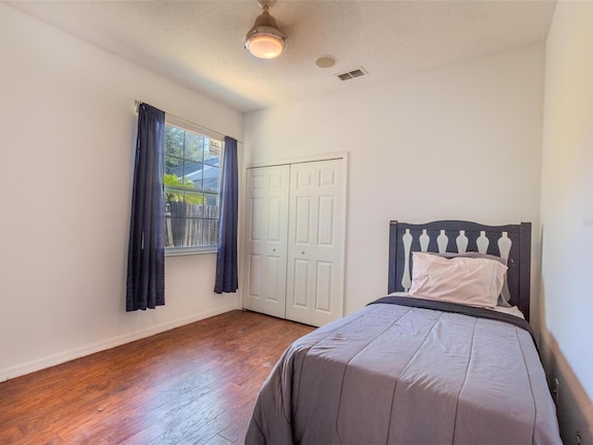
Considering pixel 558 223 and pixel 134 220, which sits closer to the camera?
pixel 558 223

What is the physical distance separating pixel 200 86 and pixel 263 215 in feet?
5.53

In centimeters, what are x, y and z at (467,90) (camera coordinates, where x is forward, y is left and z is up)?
(268, -152, 117)

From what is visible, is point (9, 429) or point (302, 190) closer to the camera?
point (9, 429)

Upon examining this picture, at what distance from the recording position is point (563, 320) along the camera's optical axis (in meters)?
1.56

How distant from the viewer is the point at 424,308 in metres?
2.05

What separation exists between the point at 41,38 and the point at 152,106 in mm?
899

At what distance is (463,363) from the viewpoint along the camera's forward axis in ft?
4.03

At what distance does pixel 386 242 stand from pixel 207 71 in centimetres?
247

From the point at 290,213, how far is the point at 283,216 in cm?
11

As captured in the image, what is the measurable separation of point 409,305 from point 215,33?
2521mm

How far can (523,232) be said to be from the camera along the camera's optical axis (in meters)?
2.35

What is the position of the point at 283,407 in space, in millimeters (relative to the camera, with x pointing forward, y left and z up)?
(1295, 57, -801)

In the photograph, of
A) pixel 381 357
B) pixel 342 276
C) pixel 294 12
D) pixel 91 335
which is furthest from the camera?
pixel 342 276

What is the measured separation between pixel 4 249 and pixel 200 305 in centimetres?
190

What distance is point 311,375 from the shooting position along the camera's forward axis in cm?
127

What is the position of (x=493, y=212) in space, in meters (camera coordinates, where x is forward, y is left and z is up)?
(2.53, -1.64, 0.08)

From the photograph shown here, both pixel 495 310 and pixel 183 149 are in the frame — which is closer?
pixel 495 310

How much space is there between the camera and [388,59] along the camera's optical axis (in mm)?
2685

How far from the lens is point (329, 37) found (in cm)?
237

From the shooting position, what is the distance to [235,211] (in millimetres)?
3806

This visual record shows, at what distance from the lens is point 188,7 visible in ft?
6.78

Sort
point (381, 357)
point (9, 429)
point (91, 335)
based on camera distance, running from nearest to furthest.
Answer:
point (381, 357), point (9, 429), point (91, 335)
